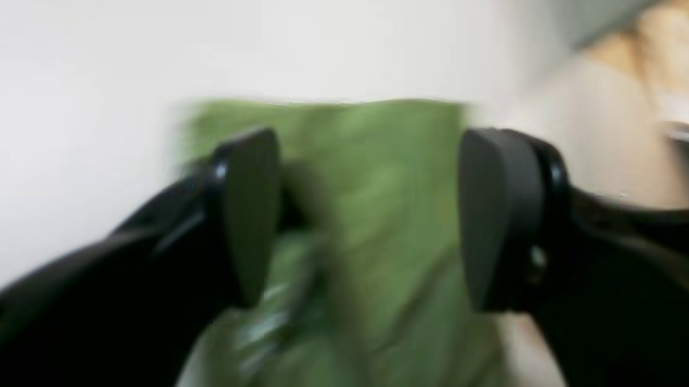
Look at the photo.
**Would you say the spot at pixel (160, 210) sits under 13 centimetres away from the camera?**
yes

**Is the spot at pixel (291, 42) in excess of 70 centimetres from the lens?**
no

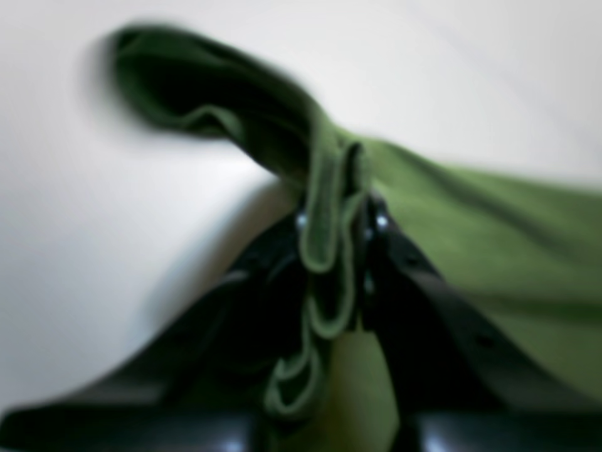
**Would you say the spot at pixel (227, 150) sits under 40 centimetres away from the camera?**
yes

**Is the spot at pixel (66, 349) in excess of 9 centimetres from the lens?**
yes

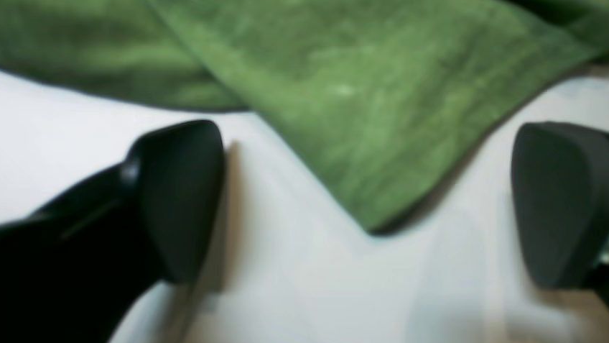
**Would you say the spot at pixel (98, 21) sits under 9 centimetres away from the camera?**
no

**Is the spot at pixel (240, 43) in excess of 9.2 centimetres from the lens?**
yes

